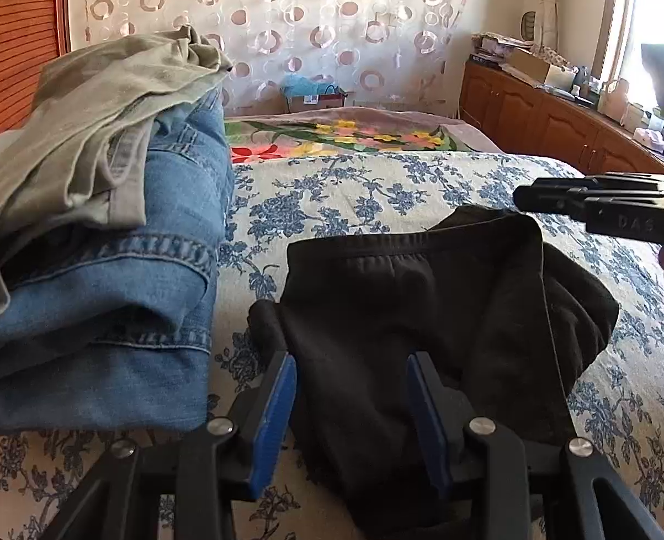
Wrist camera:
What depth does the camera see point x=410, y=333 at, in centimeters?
17.4
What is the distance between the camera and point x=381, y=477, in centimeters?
12.1
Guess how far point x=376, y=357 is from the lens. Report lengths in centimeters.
16.7
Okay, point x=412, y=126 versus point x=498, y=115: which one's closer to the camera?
point x=412, y=126
